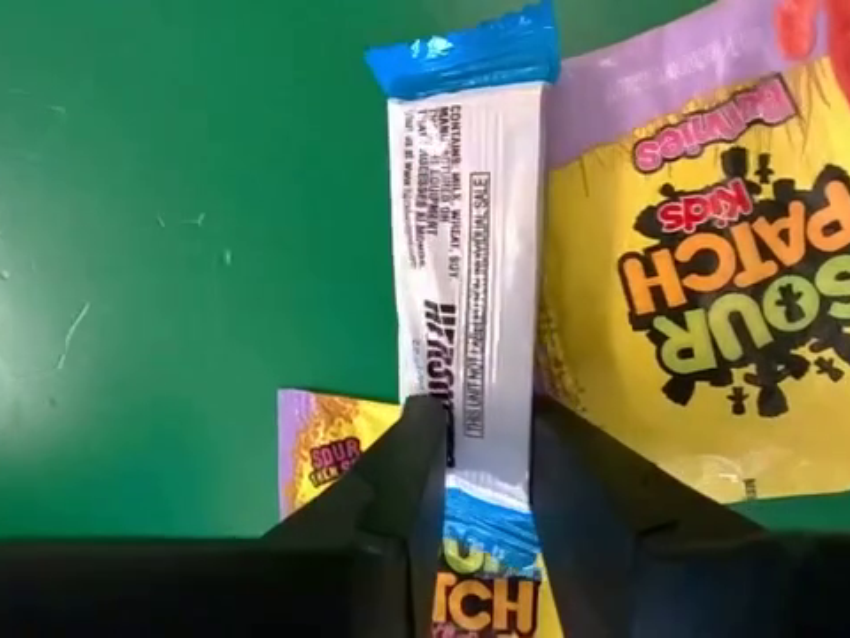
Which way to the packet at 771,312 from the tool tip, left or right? right
